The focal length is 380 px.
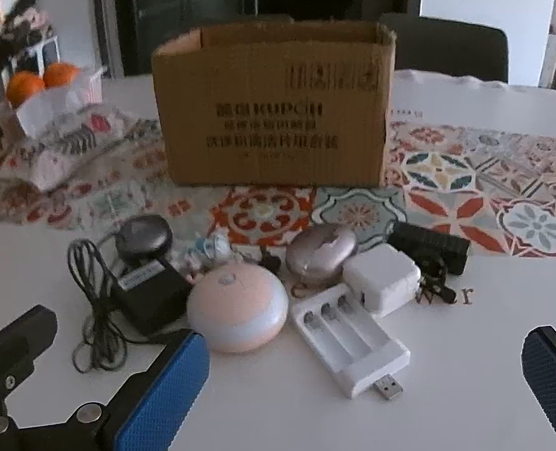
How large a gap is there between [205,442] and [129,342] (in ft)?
0.300

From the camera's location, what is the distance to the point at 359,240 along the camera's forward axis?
0.325 meters

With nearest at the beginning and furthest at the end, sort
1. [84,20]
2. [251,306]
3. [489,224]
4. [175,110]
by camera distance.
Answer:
[251,306] < [489,224] < [175,110] < [84,20]

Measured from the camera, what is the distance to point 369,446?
18.6 centimetres

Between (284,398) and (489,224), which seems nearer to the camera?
(284,398)

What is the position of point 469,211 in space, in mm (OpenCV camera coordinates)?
(188, -14, 343)

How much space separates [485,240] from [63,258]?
410 millimetres

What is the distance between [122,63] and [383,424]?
210.9 cm

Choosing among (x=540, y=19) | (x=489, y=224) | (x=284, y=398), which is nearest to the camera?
(x=284, y=398)

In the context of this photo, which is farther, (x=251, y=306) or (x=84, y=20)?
(x=84, y=20)

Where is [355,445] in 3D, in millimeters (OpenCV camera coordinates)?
(38, 126, 188)

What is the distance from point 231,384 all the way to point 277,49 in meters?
0.263

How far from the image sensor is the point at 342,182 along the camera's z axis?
381 mm

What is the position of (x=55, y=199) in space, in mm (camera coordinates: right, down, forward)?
(-294, -32, 437)

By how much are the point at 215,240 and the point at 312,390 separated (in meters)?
0.139

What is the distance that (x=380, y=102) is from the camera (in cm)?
31.9

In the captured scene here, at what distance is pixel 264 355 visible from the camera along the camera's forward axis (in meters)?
0.246

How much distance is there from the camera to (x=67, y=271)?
32.8cm

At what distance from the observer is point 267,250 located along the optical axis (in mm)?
328

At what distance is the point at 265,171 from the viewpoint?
0.389 meters

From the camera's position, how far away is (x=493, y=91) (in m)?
0.645

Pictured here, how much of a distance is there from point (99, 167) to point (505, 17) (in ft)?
5.254

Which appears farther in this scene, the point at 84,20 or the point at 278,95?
the point at 84,20
